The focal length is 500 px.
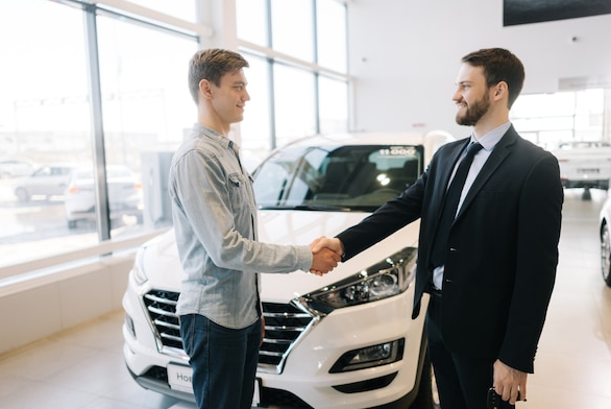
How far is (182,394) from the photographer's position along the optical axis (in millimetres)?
2146

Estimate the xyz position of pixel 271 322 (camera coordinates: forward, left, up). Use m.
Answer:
(2.02, 0.14, -0.48)

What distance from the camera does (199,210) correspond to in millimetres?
1431

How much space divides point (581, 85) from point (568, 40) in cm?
104

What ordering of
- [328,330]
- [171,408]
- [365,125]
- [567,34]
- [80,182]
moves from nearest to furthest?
[328,330], [171,408], [80,182], [567,34], [365,125]

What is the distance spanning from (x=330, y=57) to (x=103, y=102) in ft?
26.6

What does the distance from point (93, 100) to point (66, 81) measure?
0.90ft

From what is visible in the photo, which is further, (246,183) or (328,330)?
(328,330)

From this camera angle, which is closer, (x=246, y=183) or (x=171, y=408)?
(x=246, y=183)

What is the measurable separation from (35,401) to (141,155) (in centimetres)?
310

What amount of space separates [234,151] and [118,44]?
4.32 metres

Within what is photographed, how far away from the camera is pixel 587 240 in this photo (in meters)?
7.21

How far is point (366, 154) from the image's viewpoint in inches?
132

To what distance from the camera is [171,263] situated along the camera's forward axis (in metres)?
2.32

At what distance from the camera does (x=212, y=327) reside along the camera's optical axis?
1.53m

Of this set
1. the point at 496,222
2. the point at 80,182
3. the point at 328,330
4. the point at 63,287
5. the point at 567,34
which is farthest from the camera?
the point at 567,34

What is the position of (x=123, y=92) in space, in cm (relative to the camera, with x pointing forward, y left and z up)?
(540, 194, 119)

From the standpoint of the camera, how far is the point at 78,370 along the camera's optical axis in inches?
128

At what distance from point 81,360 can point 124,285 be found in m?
1.27

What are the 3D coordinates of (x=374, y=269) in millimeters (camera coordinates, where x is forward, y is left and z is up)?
(2125, -294, -276)

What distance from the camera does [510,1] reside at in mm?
11520

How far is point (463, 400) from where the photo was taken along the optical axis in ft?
5.34

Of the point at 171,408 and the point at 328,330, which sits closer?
the point at 328,330
